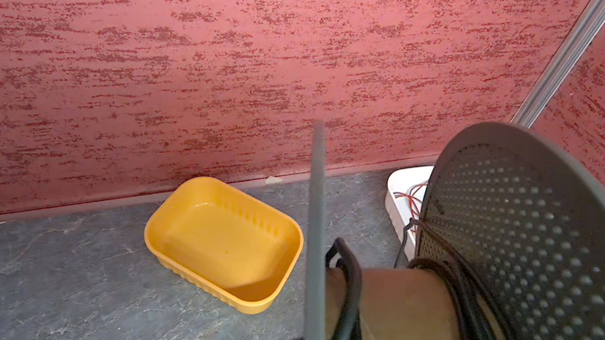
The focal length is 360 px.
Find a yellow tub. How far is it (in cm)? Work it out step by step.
Position in the image: (227, 241)
Opposite edges: (162, 204), (287, 277)
Span in the image = √((287 − 162)² + (277 − 204)²) = 145 px
Real span ≈ 24.7 cm
Distance from the camera = focal length × real span / span in the image = 360 × 24.7 / 145 = 61.3 cm
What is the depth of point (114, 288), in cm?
57.8
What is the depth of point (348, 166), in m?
0.84
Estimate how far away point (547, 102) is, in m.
0.85
